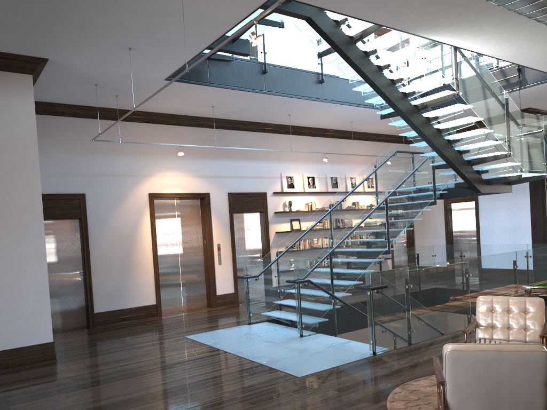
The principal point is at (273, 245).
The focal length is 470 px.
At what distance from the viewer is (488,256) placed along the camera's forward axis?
7845 millimetres

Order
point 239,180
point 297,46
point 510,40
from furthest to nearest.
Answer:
point 239,180 → point 297,46 → point 510,40

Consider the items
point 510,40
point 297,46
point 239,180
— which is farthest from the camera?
point 239,180

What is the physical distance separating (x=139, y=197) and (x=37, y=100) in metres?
2.61

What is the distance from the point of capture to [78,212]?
9366 millimetres

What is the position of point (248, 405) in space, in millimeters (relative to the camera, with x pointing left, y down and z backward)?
(253, 1602, -4725)

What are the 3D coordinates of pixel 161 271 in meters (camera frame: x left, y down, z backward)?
(2.51, 0.58, -10.64)

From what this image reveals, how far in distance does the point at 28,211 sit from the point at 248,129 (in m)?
6.10

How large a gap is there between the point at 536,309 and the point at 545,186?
830cm

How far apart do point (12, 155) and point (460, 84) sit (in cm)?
687

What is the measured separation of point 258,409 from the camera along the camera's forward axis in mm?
4624

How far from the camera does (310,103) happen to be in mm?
10188

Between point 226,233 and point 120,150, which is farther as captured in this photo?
point 226,233

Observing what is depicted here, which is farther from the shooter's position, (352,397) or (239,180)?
(239,180)

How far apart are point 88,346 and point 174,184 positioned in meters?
4.12

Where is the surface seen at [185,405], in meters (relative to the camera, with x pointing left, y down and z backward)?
(0.90, 1.64, -4.85)

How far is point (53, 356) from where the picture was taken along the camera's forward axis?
698cm

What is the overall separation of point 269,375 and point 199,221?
20.1ft

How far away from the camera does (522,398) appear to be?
325 centimetres

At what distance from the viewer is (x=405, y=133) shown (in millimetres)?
8813

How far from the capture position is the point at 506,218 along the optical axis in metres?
12.7

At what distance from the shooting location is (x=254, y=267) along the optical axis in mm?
8913

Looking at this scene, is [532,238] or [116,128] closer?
[116,128]
